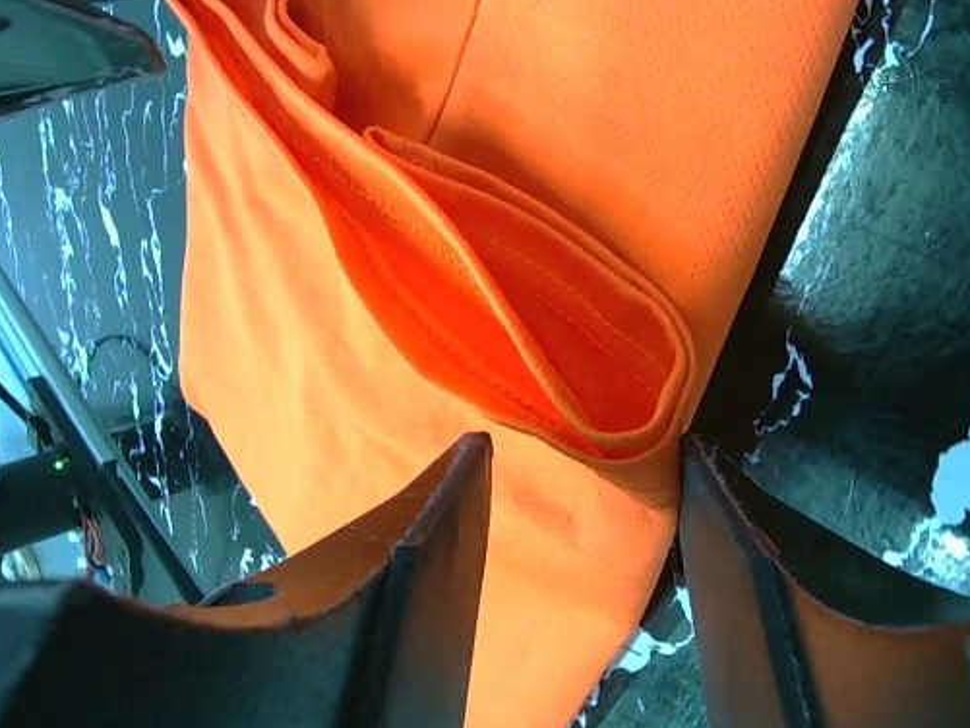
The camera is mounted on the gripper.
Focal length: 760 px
The sideways correction needed to align the end effector with the orange t-shirt at (498, 113) is 0.018 meters to the left.
The orange t-shirt at (498, 113) appears at a camera distance of 0.164 meters.
